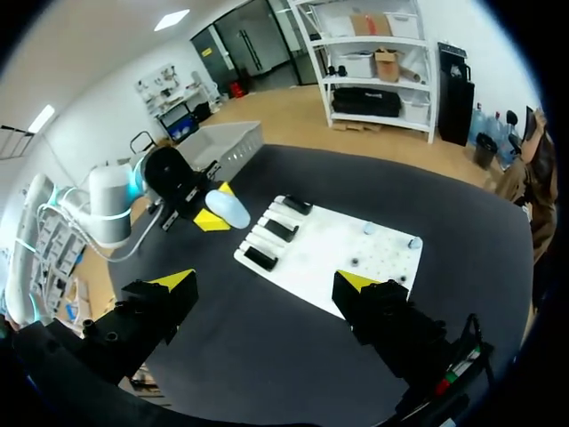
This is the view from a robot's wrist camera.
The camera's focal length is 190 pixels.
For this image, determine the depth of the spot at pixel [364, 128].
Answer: 1.74 m.
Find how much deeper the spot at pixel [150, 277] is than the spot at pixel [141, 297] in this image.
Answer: 0.32 m.
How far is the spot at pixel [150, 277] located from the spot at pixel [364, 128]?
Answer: 2.15 m.
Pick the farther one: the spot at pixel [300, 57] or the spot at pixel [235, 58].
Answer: The spot at pixel [235, 58].
